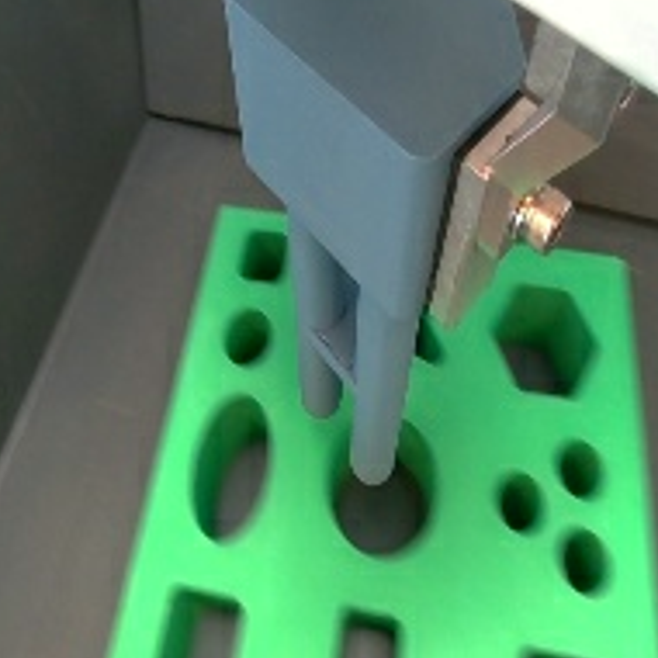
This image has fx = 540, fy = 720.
> Say the depth of the surface at (296, 372). Give it in cm.
approx. 28 centimetres
> Guess how far the surface at (652, 271) is from the lens. Give it in cm.
approx. 35 centimetres
> The surface at (410, 600) — depth? Give it in cm.
approx. 24 centimetres
> Tell me how far into the scene the surface at (593, 548) sits, measured from the camera. Give it in cm.
approx. 25 centimetres
